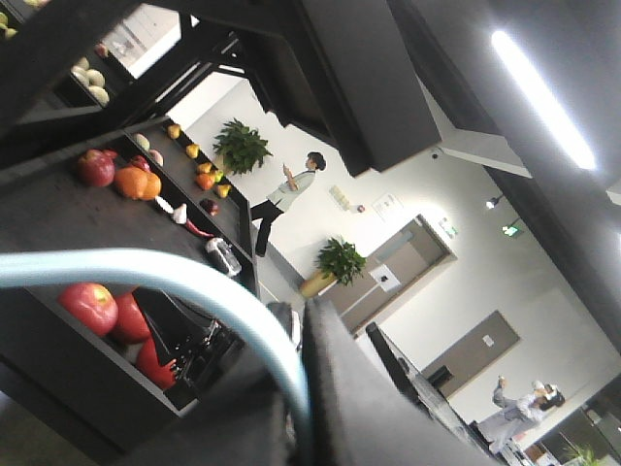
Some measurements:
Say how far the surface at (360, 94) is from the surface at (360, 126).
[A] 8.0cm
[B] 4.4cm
[B]
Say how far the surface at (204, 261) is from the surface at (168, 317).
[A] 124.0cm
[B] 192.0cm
[A]
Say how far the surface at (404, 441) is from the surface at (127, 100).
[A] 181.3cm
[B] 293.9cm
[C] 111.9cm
[A]
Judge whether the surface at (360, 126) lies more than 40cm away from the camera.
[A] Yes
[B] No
[A]
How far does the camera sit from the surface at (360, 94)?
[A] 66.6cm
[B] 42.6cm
[A]
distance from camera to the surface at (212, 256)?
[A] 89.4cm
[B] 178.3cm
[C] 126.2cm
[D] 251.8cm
[B]
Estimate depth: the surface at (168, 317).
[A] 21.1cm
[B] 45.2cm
[B]
